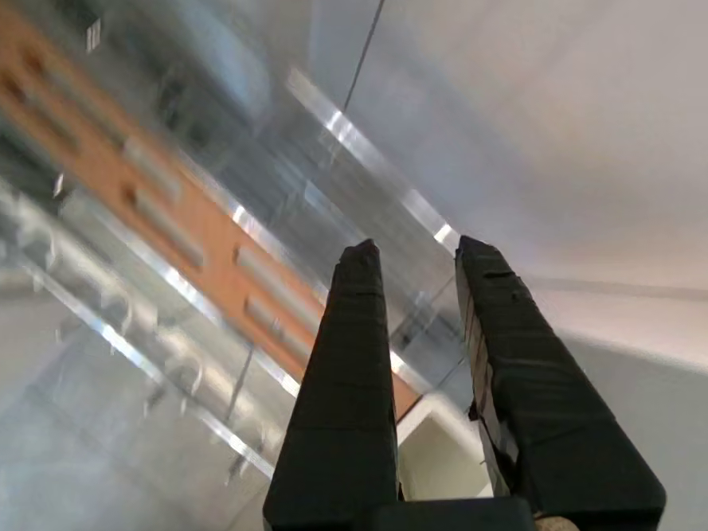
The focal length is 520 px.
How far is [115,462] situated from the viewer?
86.1 cm

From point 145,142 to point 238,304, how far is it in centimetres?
11.8

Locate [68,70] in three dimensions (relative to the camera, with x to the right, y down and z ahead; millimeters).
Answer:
(-176, -121, 331)

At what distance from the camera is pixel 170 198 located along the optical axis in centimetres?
33.0

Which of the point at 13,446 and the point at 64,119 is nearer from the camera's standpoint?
the point at 64,119

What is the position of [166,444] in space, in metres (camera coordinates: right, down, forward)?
(-0.314, 0.299, 0.869)

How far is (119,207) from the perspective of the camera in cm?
32.7

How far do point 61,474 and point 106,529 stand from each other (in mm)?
118

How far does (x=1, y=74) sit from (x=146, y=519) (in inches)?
30.86

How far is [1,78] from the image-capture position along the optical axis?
1.058 feet

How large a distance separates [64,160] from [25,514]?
79.1cm

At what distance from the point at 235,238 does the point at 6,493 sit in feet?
2.634

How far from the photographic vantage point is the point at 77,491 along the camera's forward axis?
85.7 centimetres

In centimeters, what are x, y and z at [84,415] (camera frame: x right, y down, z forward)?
(-43.8, 24.5, 85.1)

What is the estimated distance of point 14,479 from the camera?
2.771ft

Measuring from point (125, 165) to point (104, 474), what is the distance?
2.366ft

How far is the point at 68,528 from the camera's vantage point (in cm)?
85.9

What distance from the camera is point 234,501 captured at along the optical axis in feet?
2.910

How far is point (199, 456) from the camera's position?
877 mm
